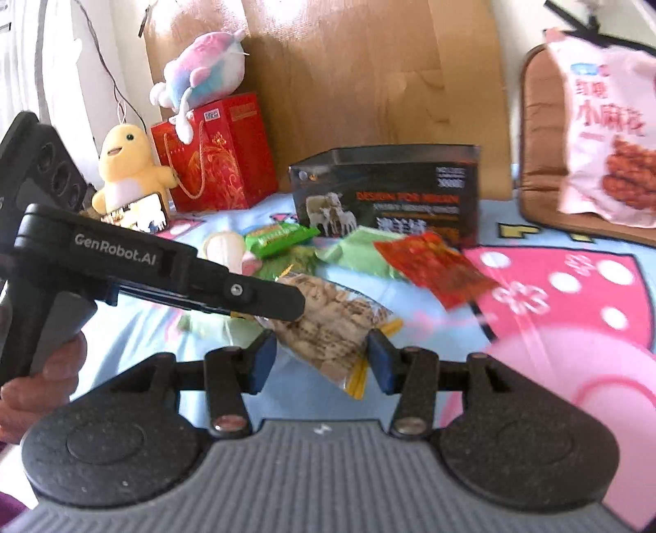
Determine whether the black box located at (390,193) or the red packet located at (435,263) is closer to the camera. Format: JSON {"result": "red packet"}
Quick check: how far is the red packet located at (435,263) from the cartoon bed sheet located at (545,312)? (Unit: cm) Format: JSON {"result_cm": 10.1}
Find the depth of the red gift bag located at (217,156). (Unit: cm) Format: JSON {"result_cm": 48.3}
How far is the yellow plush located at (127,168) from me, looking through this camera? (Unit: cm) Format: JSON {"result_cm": 46.1}
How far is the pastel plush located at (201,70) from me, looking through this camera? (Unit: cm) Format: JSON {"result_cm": 38.2}
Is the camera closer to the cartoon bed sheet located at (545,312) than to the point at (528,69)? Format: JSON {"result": true}
